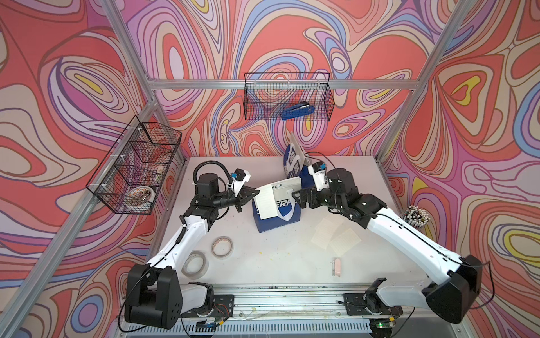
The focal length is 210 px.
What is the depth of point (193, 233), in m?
0.530
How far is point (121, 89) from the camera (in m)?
0.769
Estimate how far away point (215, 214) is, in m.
0.643
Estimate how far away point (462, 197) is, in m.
0.719
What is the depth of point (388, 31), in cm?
77.9
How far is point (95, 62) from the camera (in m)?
0.657
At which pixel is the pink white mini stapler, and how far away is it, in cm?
(337, 262), 82.0 cm
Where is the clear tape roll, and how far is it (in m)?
(185, 270), 0.823 m
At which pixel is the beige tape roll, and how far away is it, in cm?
(222, 247), 89.0 cm
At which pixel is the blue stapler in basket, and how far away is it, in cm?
(301, 109), 91.0 cm
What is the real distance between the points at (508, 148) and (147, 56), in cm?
126.6
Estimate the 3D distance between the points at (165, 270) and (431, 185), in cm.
100.1
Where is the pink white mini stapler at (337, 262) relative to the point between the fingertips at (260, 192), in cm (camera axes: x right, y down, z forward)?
30.6, 27.9, 5.1
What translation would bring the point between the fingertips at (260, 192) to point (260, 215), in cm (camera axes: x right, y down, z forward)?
0.1, 9.0, 4.1
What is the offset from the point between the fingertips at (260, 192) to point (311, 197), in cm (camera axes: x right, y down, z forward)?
17.2, 0.7, -11.1
